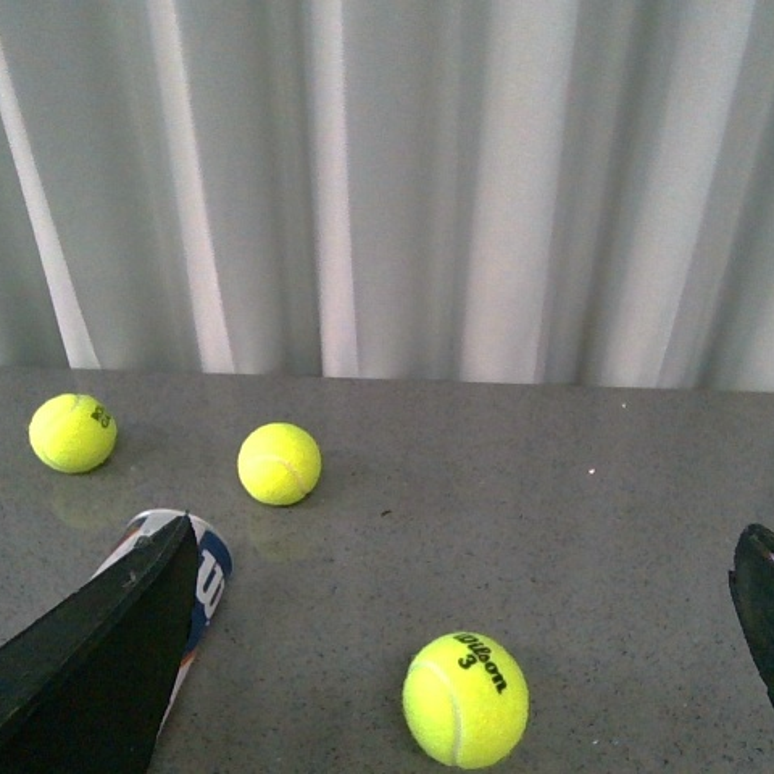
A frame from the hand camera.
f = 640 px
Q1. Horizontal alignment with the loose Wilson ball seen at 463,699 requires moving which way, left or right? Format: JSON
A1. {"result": "right"}

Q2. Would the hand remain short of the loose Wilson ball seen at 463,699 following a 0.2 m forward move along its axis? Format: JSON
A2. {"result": false}

